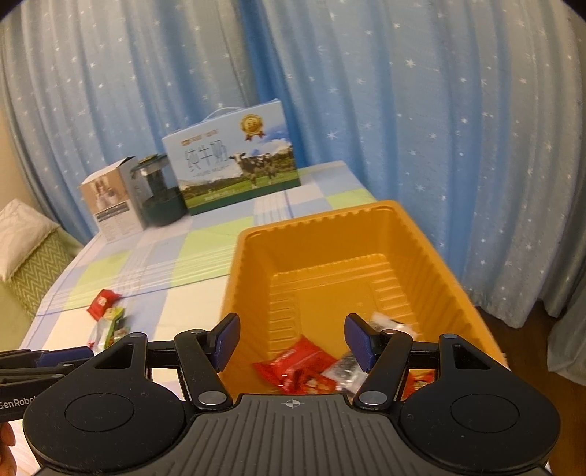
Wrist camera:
- Camera-to-point at (164, 240) range? Roughly is fine.
- 56cm.
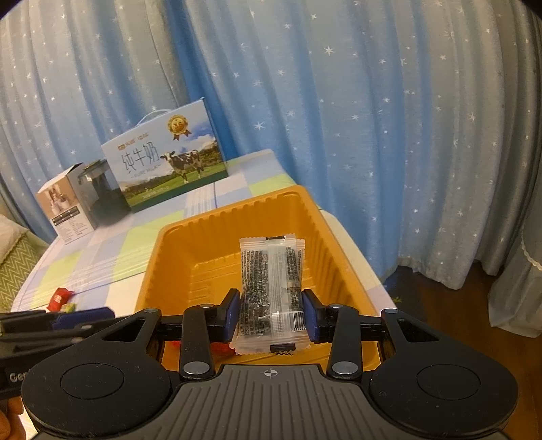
- Camera-to-point at (228, 160) range? Roughly is fine.
- 74cm.
